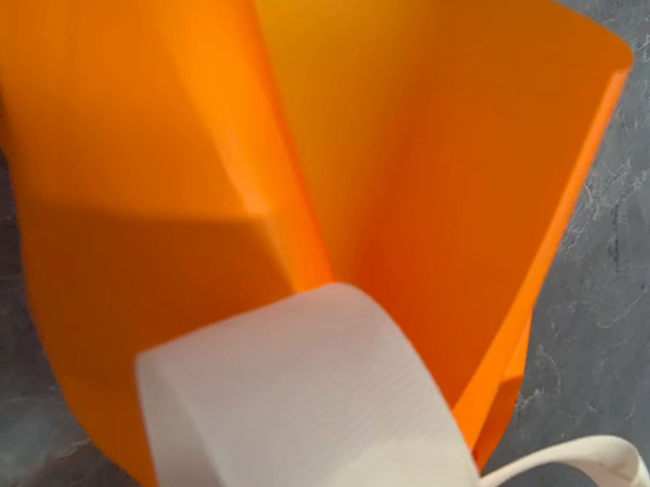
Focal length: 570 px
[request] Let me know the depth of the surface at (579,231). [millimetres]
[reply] Around 280 millimetres.
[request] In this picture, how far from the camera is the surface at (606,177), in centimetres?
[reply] The surface at (606,177) sits about 29.6 centimetres away.
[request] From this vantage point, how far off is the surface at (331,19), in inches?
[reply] The depth is 4.3 inches.
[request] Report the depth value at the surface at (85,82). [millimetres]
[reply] About 74 millimetres from the camera.
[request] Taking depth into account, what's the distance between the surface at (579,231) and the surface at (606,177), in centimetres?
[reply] approx 3.8 centimetres
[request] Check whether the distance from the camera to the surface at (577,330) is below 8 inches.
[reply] no
